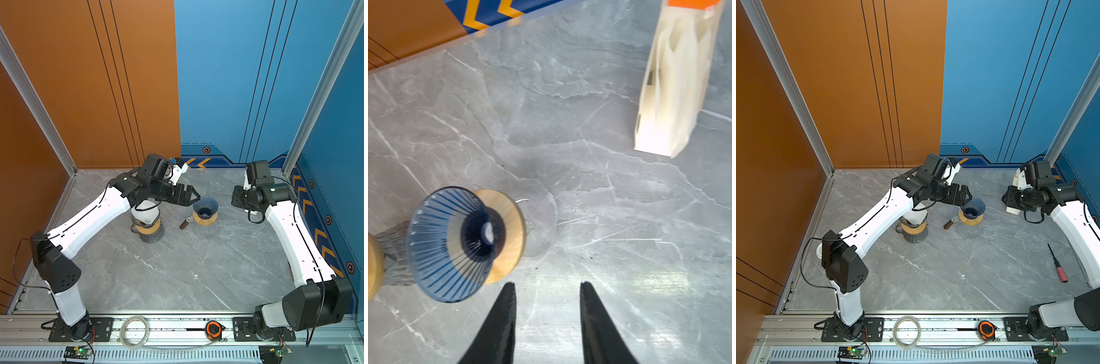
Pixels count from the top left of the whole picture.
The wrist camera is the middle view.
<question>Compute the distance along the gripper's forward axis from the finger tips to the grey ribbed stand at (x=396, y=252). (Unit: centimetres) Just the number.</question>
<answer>17.9</answer>
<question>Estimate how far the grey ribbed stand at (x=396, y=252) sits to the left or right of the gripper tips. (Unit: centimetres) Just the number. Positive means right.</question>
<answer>-24.2</answer>
